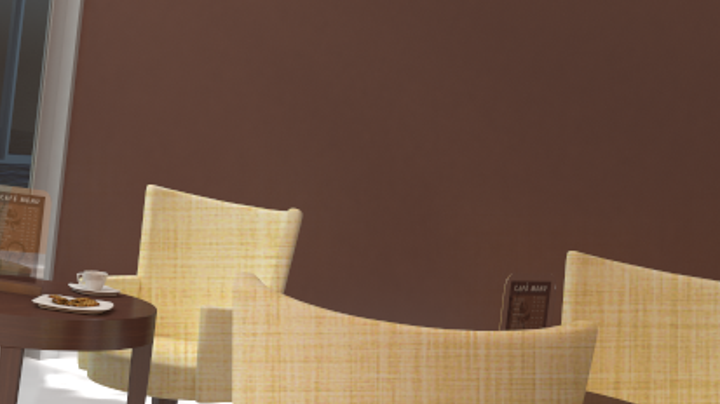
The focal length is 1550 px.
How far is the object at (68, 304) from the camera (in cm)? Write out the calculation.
Opposite edges: (33, 298), (112, 309)
Real span: about 24.3 cm
Span in pixels = sqrt((112 - 33)^2 + (309 - 298)^2) = 80 px
Depth = focal length * real span / span in pixels = 1550 * 24.3 / 80 = 470.8 cm
